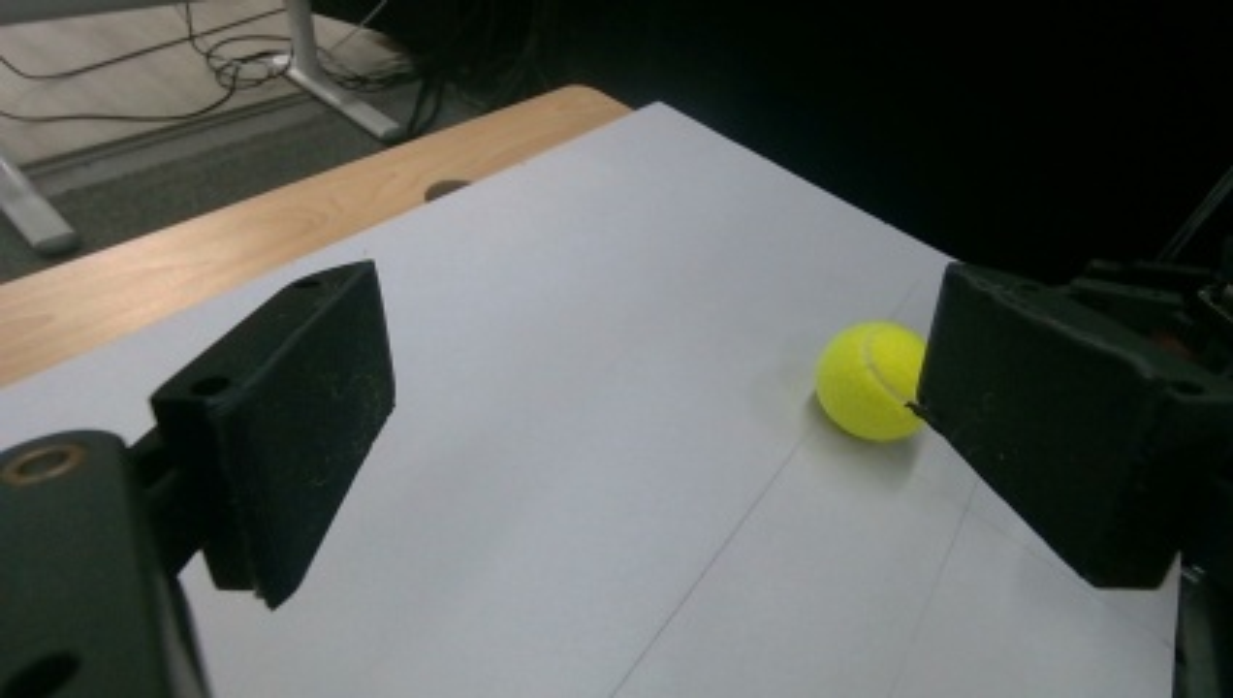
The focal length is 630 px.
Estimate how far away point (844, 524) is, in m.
0.33
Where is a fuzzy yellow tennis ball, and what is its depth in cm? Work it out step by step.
Position in the image: (868, 379)
Edge pixels: (869, 321), (869, 440)
Apparent size = 440 − 321 = 119 px
Actual size ≈ 6.6 cm
Distance from the camera = focal length × actual size ÷ apparent size = 630 × 6.6 ÷ 119 = 34.9 cm
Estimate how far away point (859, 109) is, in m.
1.09
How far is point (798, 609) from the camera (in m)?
0.29
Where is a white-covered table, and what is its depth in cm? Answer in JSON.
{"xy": [612, 333], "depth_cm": 39.5}
